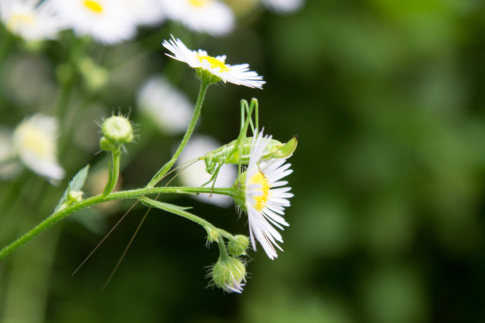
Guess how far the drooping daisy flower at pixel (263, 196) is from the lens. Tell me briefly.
The depth is 7.9 cm.
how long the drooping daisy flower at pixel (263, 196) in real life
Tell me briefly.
About 1.7 cm.
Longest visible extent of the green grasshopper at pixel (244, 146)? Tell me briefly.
Somewhere around 1.4 cm.
